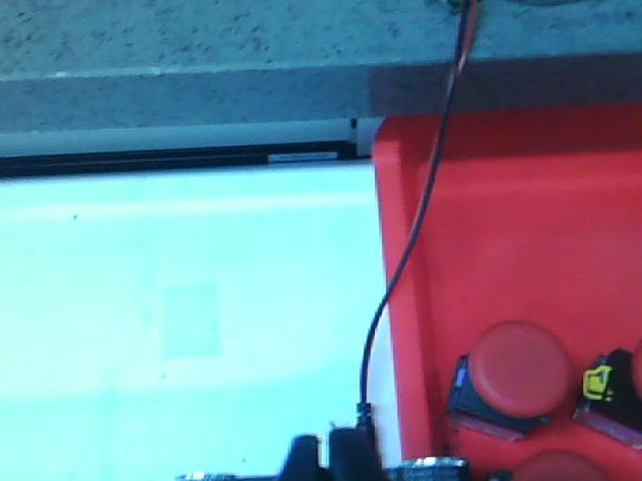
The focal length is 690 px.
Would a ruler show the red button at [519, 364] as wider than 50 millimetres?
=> No
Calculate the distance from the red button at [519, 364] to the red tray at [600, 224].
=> Roughly 138 millimetres.
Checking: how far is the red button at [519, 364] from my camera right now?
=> Approximately 257 millimetres.
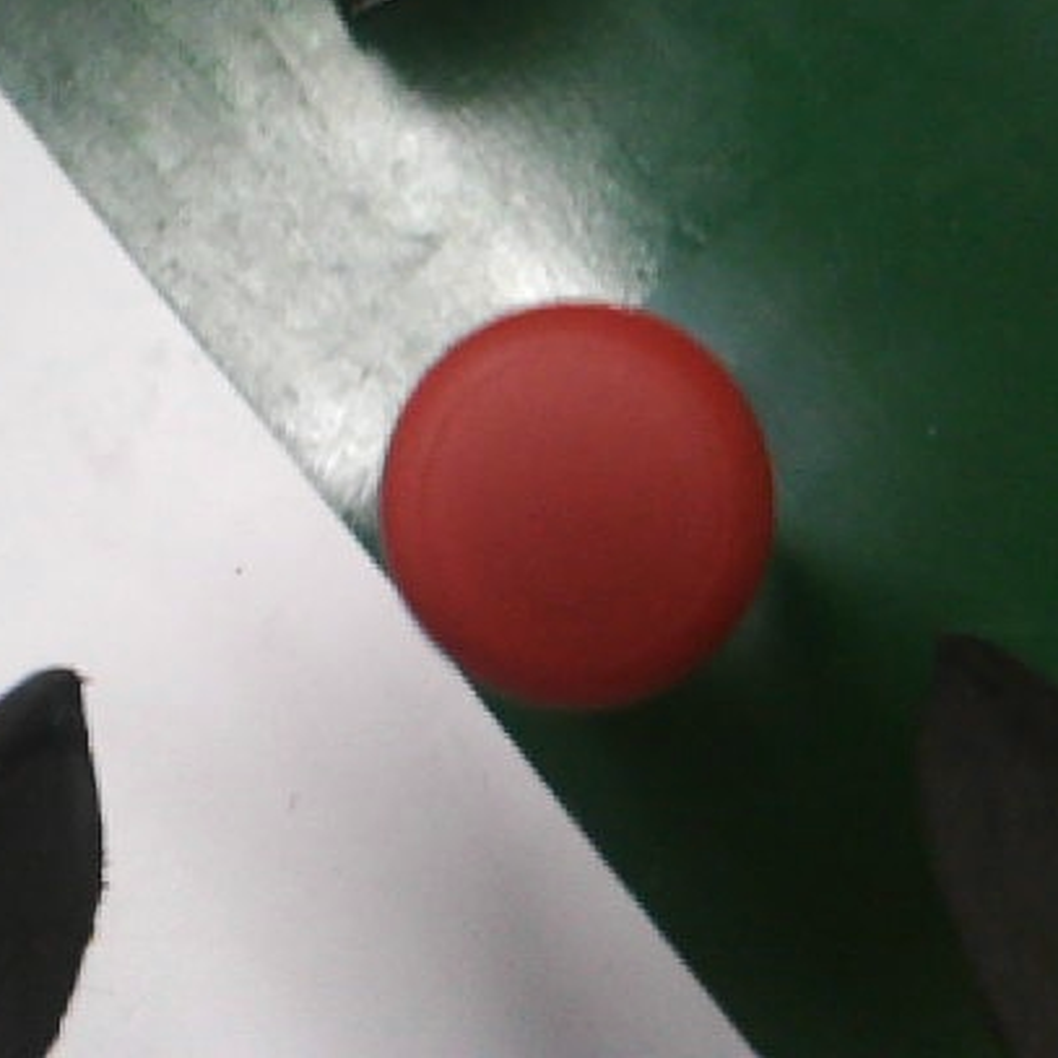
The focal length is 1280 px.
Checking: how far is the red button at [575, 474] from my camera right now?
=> Approximately 91 millimetres.
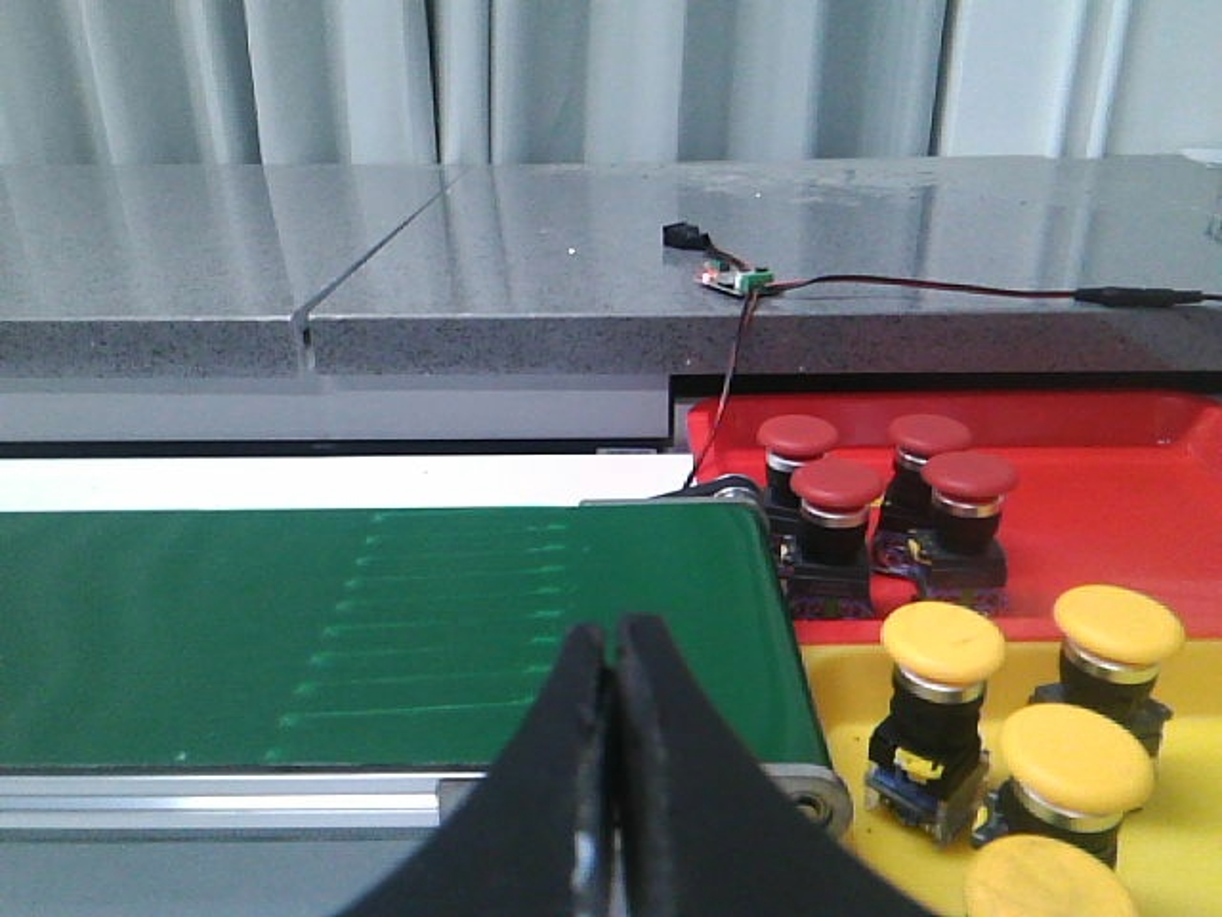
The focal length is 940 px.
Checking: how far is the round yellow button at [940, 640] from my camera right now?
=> Approximately 297 millimetres.
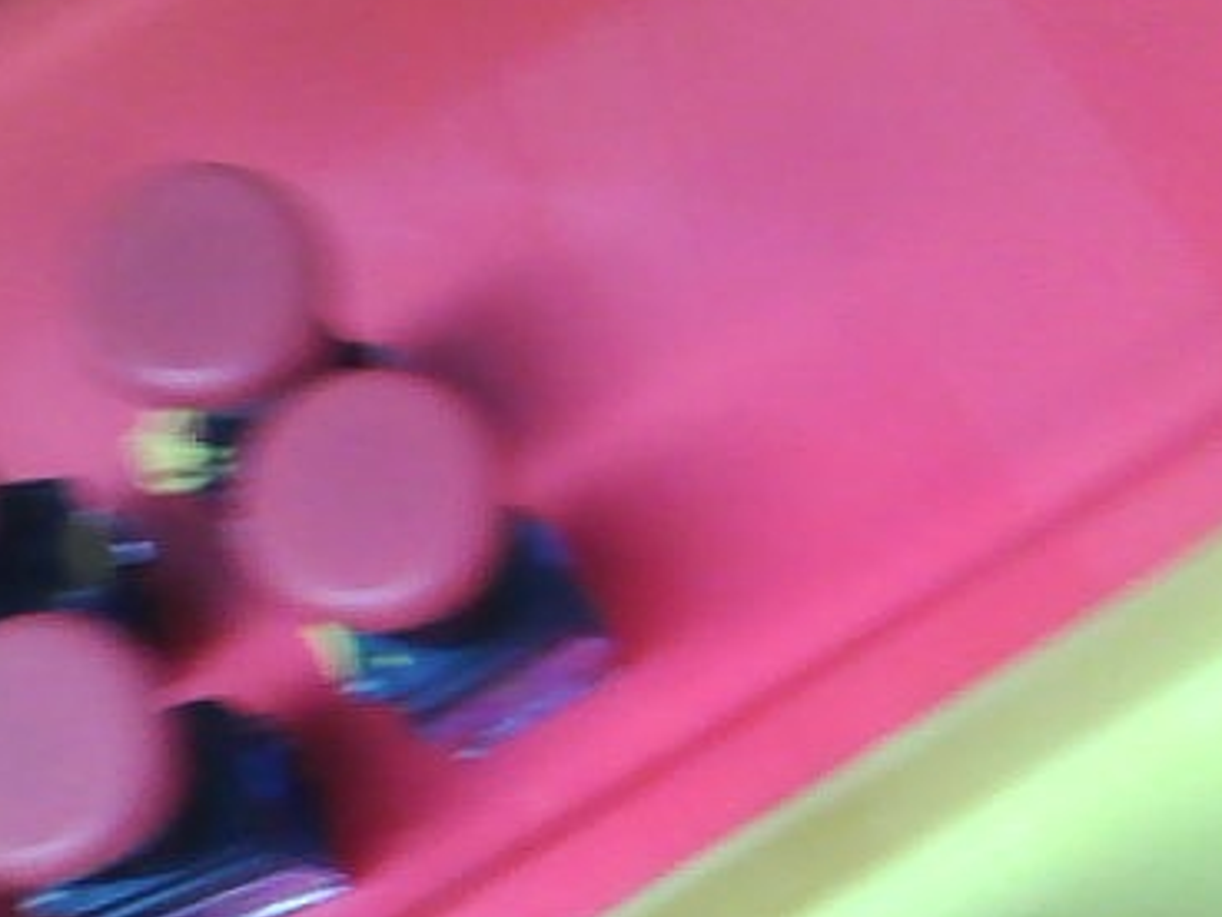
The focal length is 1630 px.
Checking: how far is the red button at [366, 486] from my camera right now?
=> Approximately 222 millimetres.
